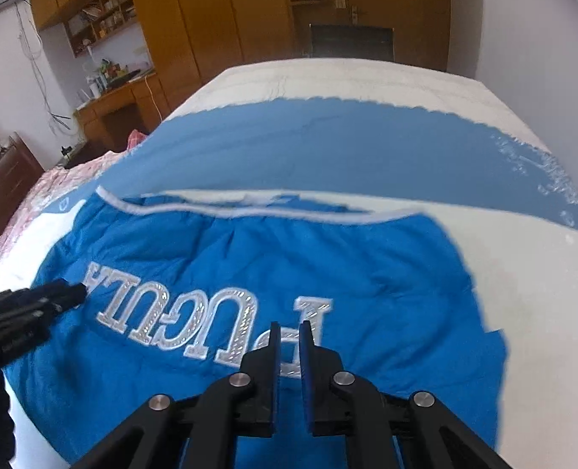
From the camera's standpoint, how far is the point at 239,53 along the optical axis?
1.54 metres

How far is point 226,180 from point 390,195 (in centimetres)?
20.4

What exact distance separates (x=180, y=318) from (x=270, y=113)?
41.3cm

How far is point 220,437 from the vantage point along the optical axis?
0.05 meters

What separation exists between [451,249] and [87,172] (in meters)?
1.83

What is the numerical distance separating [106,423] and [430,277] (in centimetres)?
25.9

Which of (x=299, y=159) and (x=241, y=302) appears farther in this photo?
(x=299, y=159)

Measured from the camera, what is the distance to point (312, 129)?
395mm

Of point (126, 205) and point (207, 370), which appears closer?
point (207, 370)

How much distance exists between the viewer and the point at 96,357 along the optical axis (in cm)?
15.2

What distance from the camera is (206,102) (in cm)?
57.2

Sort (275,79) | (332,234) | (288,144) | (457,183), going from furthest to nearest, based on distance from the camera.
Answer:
(275,79) → (288,144) → (457,183) → (332,234)

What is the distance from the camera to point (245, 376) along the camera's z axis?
74 millimetres

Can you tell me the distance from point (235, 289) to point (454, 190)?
11.21 inches

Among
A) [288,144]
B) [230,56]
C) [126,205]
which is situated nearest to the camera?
[126,205]

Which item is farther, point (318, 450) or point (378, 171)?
point (378, 171)

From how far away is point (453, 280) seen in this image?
0.16 meters

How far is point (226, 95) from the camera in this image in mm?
583

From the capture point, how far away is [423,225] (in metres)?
0.18

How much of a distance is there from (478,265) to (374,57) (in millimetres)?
1353

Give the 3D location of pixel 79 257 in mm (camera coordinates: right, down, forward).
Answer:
(-225, 19, 213)

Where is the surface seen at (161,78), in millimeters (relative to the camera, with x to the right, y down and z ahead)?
(-1029, -1306, 1672)

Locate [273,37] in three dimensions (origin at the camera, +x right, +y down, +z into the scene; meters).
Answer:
(-0.104, -1.394, 1.442)
